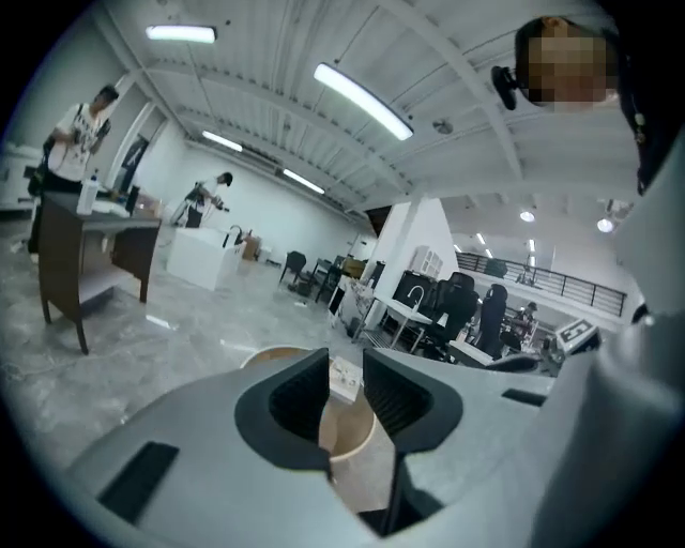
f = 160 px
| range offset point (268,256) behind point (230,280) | 2.24 m |
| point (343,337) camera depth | 2.17 m |
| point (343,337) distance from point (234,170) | 5.10 m |
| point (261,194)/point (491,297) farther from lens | point (261,194) |
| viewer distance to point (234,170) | 3.62 m |
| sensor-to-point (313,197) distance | 4.56 m |
